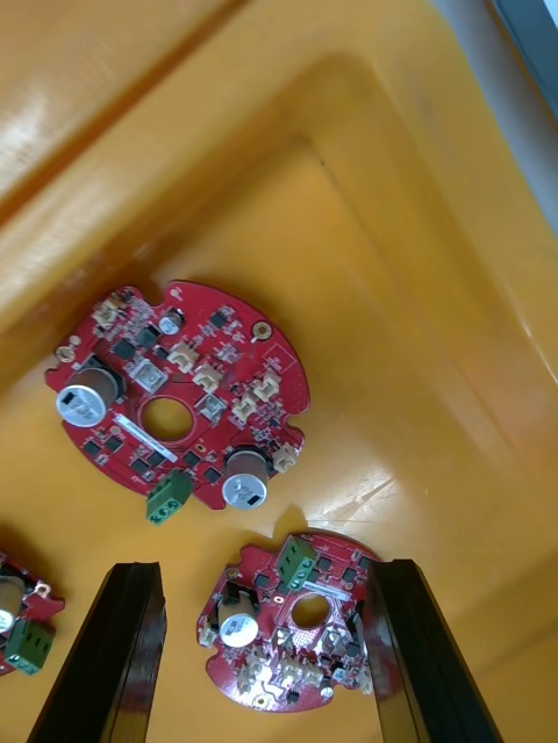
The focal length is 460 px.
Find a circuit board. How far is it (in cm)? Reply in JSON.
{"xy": [233, 375], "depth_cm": 16.0}
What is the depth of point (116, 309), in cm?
15.0
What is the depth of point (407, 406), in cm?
18.4
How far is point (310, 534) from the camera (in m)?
0.198
